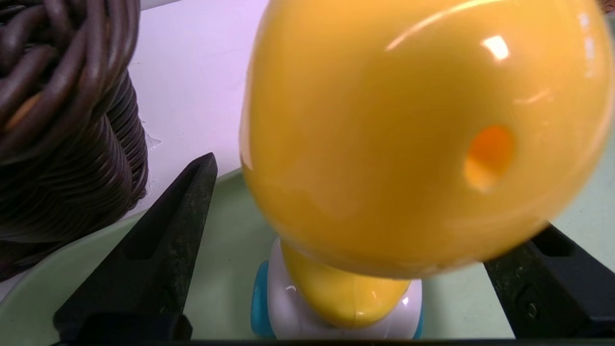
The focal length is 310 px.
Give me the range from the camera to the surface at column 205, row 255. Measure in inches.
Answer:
About 5.1 inches.
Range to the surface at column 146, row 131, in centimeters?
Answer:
Roughly 16.7 centimeters from the viewpoint.
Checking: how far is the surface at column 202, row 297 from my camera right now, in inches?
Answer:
4.8 inches from the camera.
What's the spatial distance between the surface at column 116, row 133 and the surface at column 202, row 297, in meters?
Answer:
My estimate is 0.069 meters.
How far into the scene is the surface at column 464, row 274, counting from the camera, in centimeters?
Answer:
It's roughly 12.9 centimeters from the lens.
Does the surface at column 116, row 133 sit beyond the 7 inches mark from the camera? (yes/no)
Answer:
no
